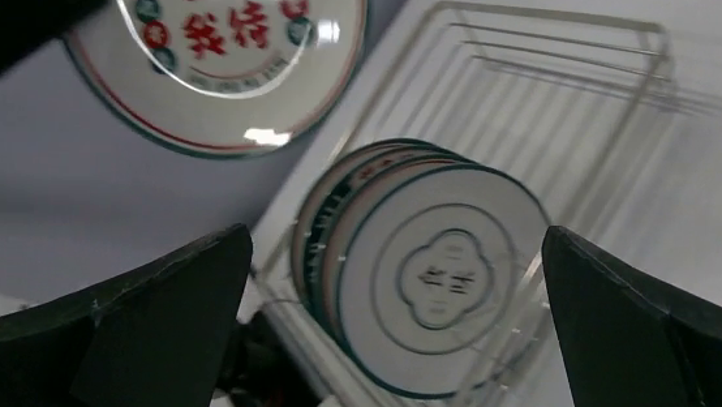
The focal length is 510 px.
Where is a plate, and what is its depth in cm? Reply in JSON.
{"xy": [435, 248], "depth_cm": 41.8}
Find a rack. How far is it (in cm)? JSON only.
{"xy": [549, 95], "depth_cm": 58.5}
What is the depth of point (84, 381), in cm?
7.5
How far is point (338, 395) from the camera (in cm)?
57.9
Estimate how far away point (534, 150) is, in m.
0.563
